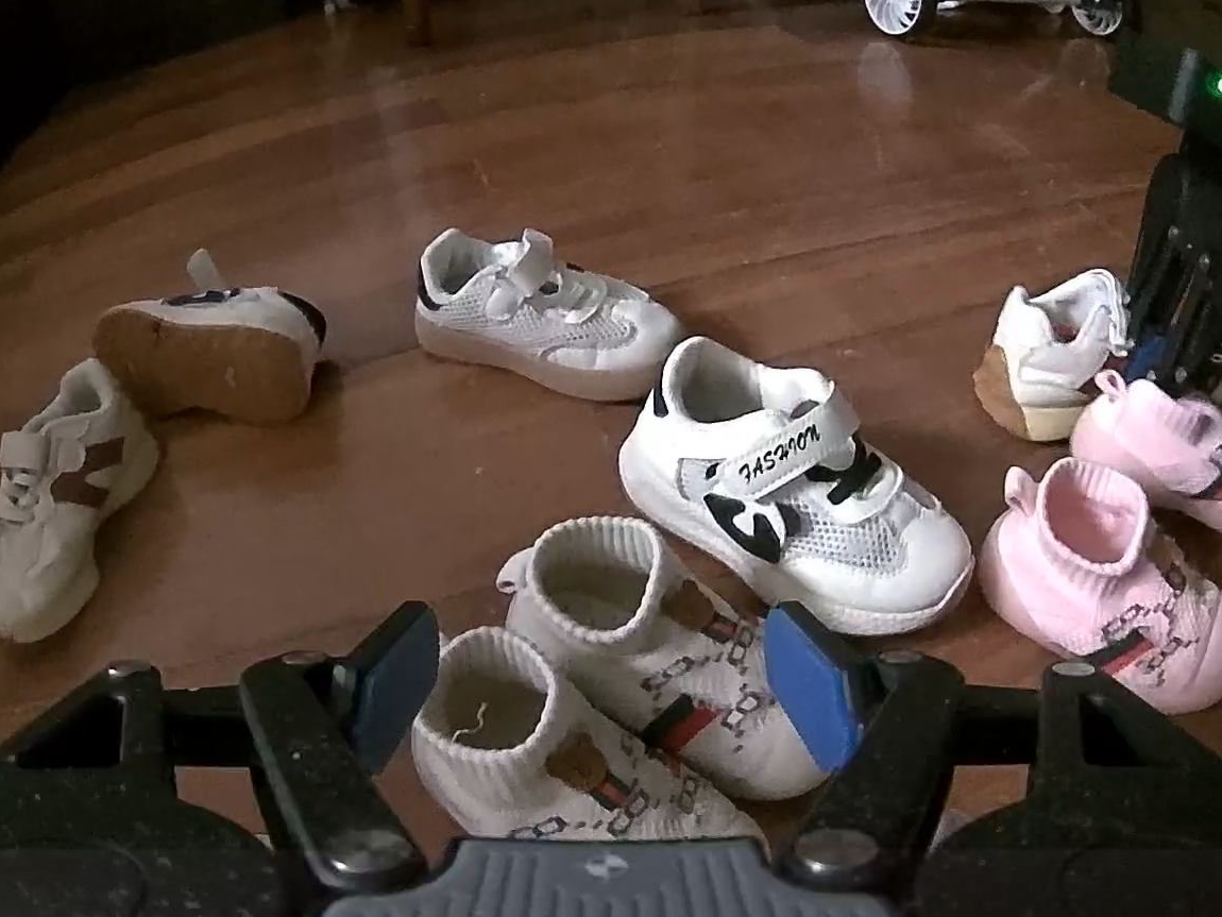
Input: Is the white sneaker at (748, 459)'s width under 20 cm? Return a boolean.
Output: true
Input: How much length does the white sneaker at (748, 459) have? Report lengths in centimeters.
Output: 14.6
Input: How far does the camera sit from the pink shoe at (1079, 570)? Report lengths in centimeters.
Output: 25.8
